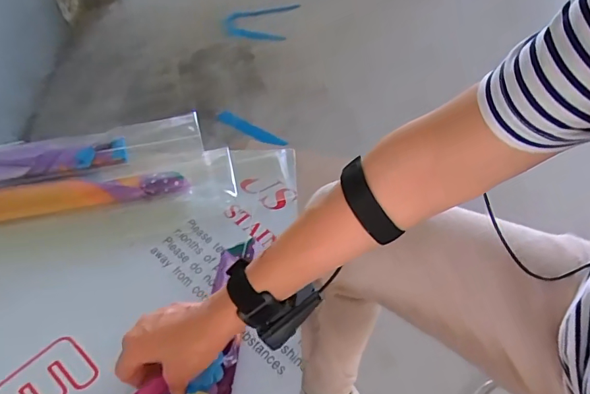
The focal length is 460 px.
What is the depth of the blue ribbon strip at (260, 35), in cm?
162.1
